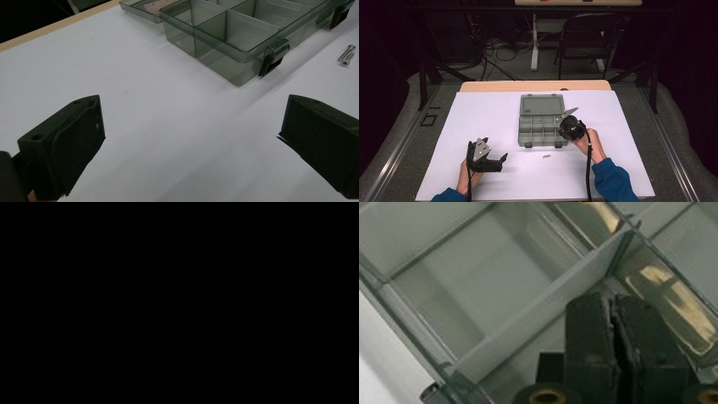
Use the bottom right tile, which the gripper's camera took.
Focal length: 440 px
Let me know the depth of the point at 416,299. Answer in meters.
0.156 meters
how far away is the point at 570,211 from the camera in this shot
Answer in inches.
6.0 inches
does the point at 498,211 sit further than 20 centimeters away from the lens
no
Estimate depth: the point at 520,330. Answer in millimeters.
122 millimeters
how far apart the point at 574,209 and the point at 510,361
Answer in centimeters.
5.6 centimeters
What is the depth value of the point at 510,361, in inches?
5.8 inches
